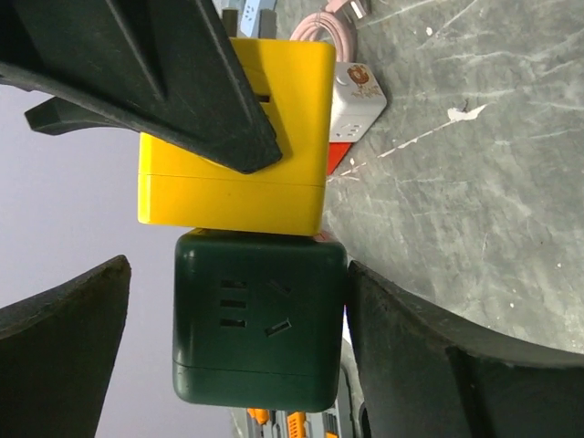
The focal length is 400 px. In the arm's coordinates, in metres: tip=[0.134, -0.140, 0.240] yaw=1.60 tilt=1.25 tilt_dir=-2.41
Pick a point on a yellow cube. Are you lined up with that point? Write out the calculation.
Yellow cube: at (233, 200)
Going straight down, the gripper lands at: (560, 237)
Gap right in the picture ≈ 0.024 m (measured in the arm's xy plane; from this camera angle, the point appears left of the landing spot)
Gap up in the picture ≈ 0.026 m
Picture right, in the arm's axes = (cos(yaw), sin(yaw)) = (cos(1.60), sin(1.60)) = (-0.029, 1.000)
Picture up, in the arm's axes = (-sin(yaw), cos(yaw)) = (-1.000, -0.029)
Move = gap right × picture right + gap up × picture up = 0.024 × (-0.029, 1.000) + 0.026 × (-1.000, -0.029) = (-0.027, 0.023) m
Goal = tip + move = (0.134, -0.140) + (-0.027, 0.023) = (0.107, -0.117) m
Distance to move = √((-0.027)² + 0.023²) = 0.035 m
Lined up (within 0.02 m)? 0.035 ≥ 0.02, so no
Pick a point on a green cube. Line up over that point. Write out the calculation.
Green cube: at (260, 333)
Going straight down, the gripper lands at: (560, 237)
Gap right in the picture ≈ 0.027 m (measured in the arm's xy plane; from this camera angle, the point appears left of the landing spot)
Gap up in the picture ≈ -0.016 m
Picture right, in the arm's axes = (cos(yaw), sin(yaw)) = (cos(1.60), sin(1.60)) = (-0.029, 1.000)
Picture up, in the arm's axes = (-sin(yaw), cos(yaw)) = (-1.000, -0.029)
Move = gap right × picture right + gap up × picture up = 0.027 × (-0.029, 1.000) + (-0.016) × (-1.000, -0.029) = (0.015, 0.027) m
Goal = tip + move = (0.134, -0.140) + (0.015, 0.027) = (0.149, -0.113) m
Distance to move = √(0.015² + 0.027²) = 0.031 m
Lined up to begin with (within 0.02 m)? 0.031 ≥ 0.02, so no
